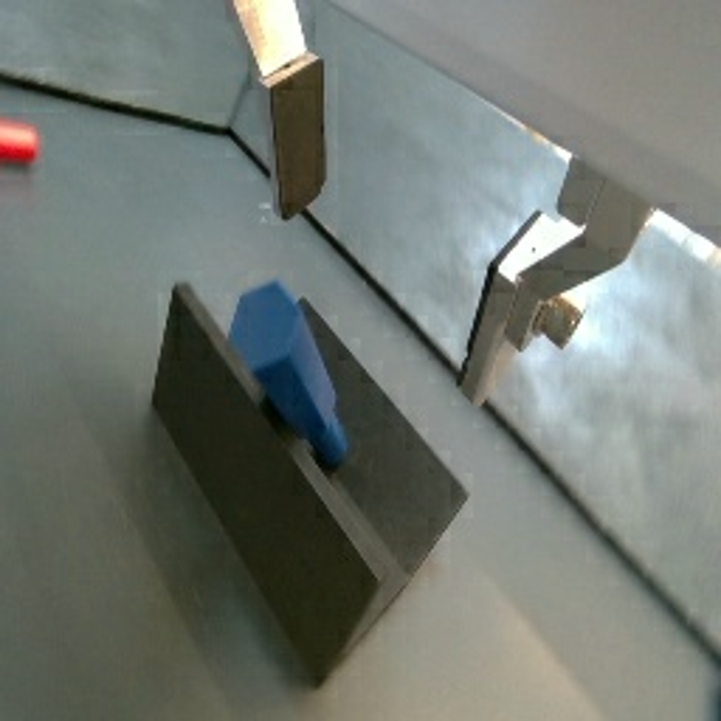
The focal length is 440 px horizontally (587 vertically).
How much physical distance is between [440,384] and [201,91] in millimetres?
339

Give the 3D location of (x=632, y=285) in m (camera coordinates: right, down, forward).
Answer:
(0.232, -0.048, 0.361)

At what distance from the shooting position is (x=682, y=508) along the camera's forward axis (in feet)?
0.994

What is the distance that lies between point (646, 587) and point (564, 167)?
0.274 metres

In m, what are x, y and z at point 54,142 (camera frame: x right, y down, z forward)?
(-0.211, -0.118, 0.310)

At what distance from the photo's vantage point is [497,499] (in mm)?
280

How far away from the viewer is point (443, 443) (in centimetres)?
29.3

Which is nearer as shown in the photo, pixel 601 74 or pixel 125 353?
pixel 601 74

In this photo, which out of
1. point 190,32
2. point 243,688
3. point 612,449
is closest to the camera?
point 243,688

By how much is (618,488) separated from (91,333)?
34.2cm

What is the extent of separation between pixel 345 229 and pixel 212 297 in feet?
0.589

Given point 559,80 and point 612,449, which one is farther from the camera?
point 612,449

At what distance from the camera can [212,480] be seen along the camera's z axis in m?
0.179

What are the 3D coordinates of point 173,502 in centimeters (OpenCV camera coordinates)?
(-7.1, 4.1, 17.4)

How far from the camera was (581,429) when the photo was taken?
1.082ft

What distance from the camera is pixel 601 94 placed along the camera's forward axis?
6.0cm

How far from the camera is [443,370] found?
36.4cm

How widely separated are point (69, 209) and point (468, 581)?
281 mm

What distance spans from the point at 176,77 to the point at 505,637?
457 mm

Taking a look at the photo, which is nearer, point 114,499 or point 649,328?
point 114,499

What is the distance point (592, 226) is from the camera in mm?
88

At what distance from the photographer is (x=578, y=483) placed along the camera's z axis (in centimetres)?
31.8

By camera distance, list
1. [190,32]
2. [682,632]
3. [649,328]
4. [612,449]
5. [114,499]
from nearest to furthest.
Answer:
[114,499]
[682,632]
[612,449]
[649,328]
[190,32]
